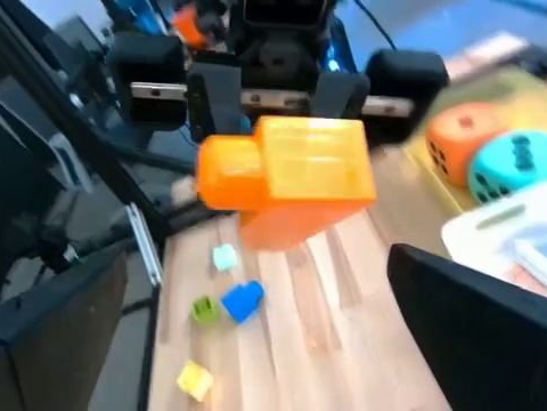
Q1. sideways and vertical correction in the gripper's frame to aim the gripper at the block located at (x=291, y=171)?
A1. It's 0.8 cm to the right and 2.4 cm up in the gripper's frame.

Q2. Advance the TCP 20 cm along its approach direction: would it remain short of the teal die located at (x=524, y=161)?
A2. yes

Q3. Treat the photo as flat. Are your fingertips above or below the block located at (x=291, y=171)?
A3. The fingertips appear below the block located at (x=291, y=171) in the photo.

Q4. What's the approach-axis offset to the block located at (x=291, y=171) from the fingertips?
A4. That'd be 1.7 cm.

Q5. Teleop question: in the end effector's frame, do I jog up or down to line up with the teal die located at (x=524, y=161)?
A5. The gripper should go down.

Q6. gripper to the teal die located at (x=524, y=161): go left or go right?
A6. It's right for the teal die located at (x=524, y=161).

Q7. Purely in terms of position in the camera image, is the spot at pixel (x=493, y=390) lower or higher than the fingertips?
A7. In the camera image, the spot at pixel (x=493, y=390) appears lower than the fingertips.

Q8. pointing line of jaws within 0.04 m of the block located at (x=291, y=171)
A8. yes

